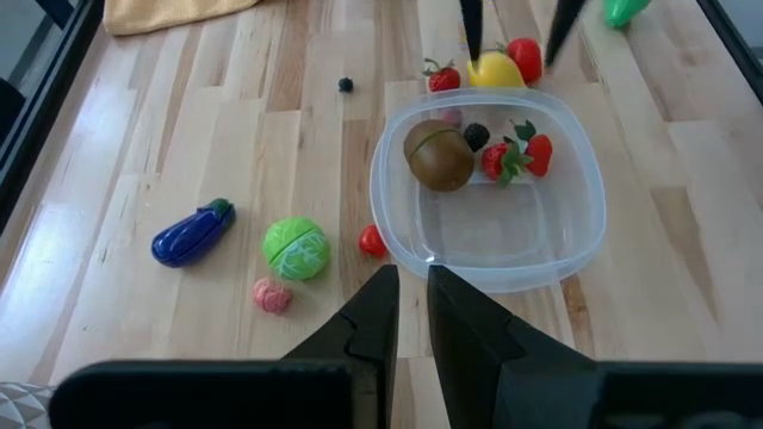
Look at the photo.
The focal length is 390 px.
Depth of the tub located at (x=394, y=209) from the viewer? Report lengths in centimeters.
33.8 cm
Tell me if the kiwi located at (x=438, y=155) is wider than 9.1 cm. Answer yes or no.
No
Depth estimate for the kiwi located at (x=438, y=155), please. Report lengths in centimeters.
31.7 cm
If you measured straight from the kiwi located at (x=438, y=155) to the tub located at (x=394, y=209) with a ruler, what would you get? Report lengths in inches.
2.4 in
